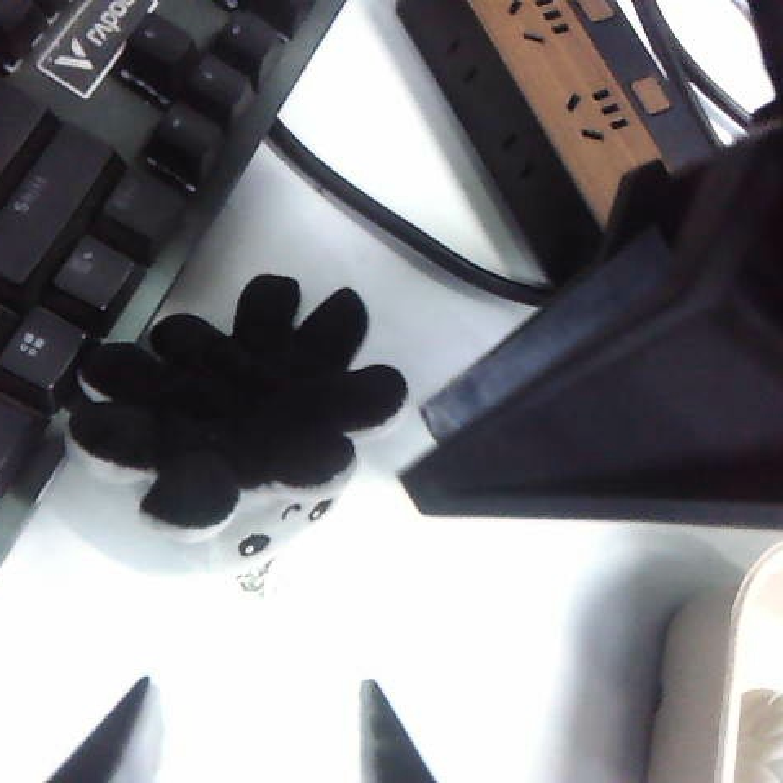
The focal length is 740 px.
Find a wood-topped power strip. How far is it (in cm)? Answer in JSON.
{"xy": [565, 105], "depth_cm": 26.3}
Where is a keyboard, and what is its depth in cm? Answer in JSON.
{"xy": [17, 167], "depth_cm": 18.5}
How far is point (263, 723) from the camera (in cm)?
21.2
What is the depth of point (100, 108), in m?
0.203
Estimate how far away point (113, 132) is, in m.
0.203
